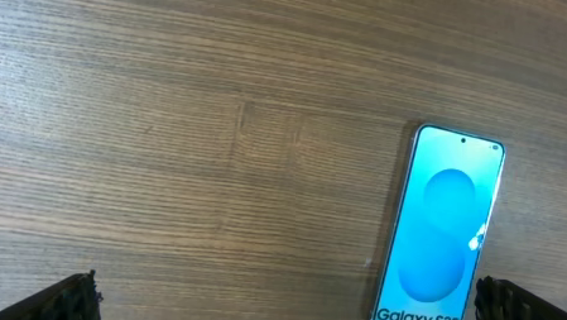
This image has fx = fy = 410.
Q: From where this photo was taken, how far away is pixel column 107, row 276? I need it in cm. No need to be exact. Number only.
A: 25
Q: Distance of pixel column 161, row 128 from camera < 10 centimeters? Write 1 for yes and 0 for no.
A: 0
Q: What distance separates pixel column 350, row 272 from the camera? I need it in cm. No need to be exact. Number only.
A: 28
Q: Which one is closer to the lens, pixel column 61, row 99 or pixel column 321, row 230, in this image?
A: pixel column 61, row 99
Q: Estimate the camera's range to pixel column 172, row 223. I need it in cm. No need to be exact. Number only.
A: 25
